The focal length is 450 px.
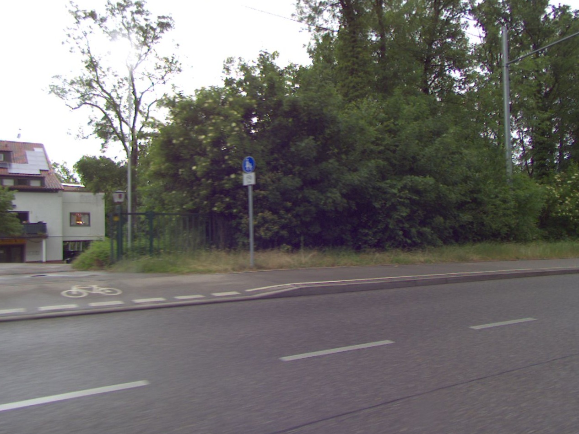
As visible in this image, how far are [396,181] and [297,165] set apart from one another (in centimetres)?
402

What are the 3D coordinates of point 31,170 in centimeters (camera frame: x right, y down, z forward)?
(-2757, -474, 4625)

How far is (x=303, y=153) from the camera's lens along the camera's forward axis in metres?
14.3

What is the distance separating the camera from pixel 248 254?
538 inches

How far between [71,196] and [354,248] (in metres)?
37.3

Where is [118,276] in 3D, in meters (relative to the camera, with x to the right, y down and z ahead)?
(-3.70, 1.24, 9.52)

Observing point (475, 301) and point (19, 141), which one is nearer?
point (475, 301)

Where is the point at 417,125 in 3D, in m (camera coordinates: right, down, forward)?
(5.38, -3.70, 19.53)

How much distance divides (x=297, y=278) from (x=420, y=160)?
420 inches

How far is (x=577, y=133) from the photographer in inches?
1461

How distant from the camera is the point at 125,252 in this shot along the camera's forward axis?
13407 mm

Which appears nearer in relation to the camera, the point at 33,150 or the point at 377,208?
the point at 377,208

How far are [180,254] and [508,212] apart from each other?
16.0 meters

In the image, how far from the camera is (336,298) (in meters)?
8.12

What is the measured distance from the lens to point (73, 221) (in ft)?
147

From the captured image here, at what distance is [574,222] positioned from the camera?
27759mm

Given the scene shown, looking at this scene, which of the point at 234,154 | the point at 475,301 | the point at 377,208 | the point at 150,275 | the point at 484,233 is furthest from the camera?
the point at 484,233

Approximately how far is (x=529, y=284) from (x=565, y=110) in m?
27.6

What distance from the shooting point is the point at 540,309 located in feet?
24.4

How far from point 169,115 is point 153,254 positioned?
14.1 ft

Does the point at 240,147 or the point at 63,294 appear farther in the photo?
the point at 240,147

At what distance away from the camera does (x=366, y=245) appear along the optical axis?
16.8 metres

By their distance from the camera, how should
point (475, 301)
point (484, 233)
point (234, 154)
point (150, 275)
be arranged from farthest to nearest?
1. point (484, 233)
2. point (234, 154)
3. point (150, 275)
4. point (475, 301)
